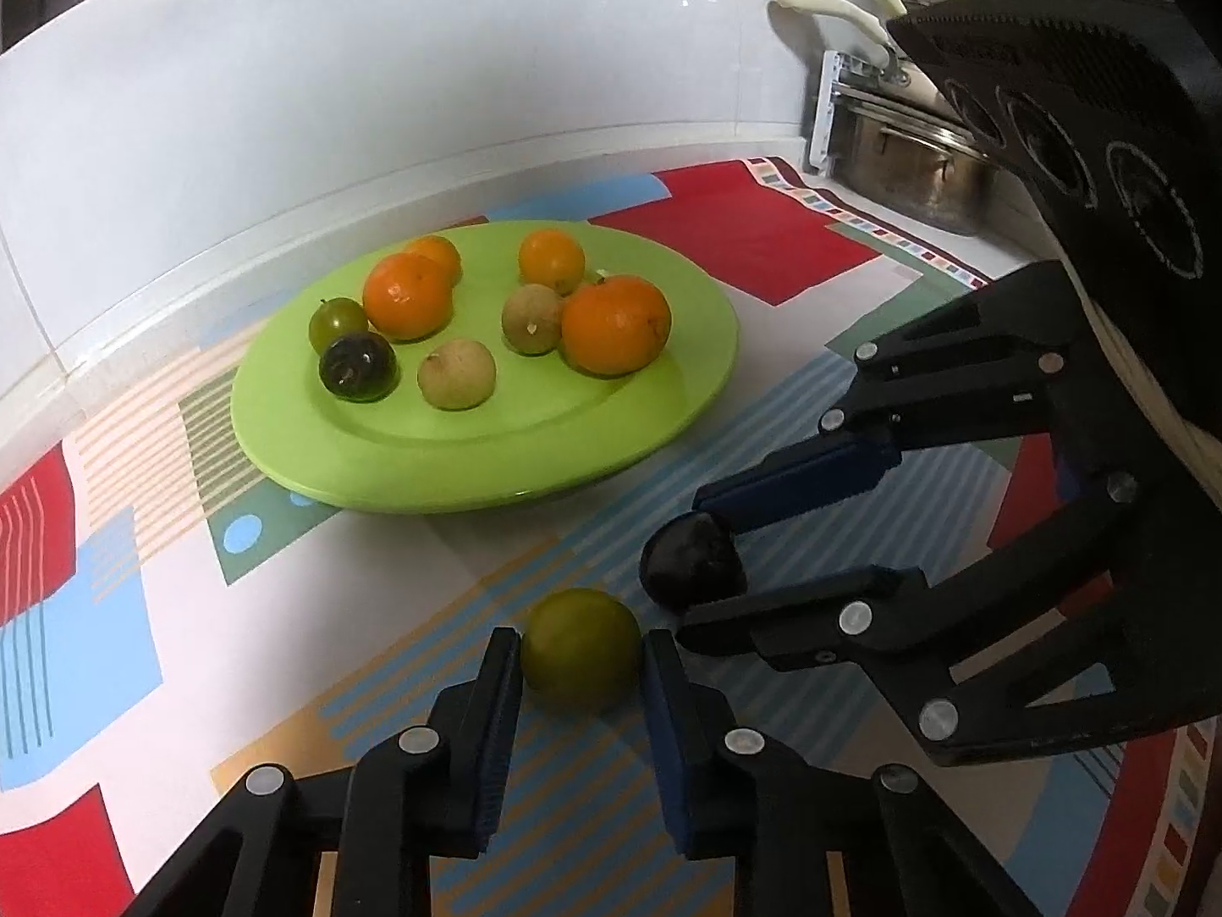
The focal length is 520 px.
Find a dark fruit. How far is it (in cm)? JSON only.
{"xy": [693, 562], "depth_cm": 12.3}
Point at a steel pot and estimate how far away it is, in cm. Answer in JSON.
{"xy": [917, 167], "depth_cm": 35.9}
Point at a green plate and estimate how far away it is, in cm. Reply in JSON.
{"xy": [672, 412], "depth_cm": 16.3}
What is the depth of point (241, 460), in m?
0.179
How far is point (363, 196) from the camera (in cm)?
24.6
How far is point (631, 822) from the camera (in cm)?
10.3
